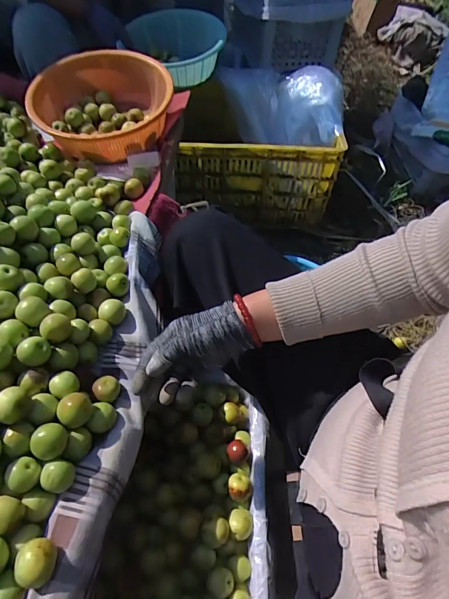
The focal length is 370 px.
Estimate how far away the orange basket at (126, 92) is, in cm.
76.2
